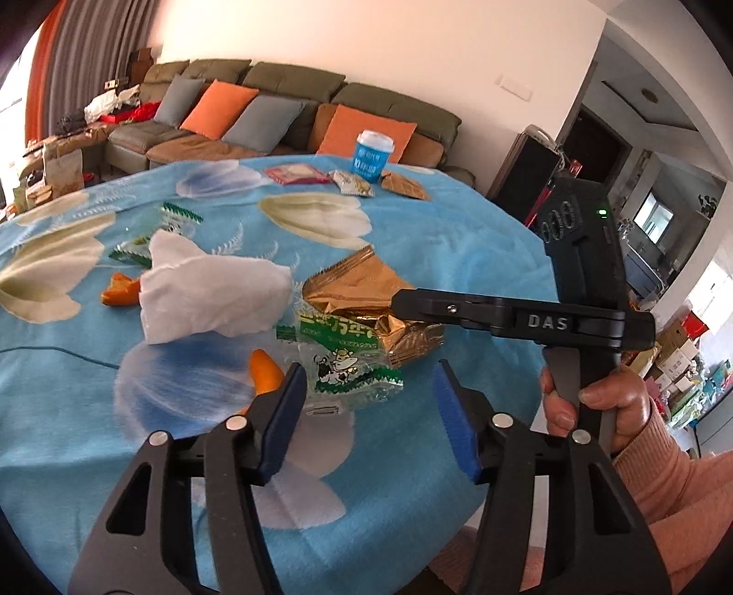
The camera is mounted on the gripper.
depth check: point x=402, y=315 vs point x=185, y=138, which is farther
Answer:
Point x=185, y=138.
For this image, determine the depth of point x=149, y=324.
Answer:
4.8 in.
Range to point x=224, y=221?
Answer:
9.3 in.
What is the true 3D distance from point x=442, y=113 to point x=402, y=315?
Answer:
61.7 in.
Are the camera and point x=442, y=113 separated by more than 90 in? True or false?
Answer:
False.
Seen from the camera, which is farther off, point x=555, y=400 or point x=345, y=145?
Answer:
Point x=345, y=145.
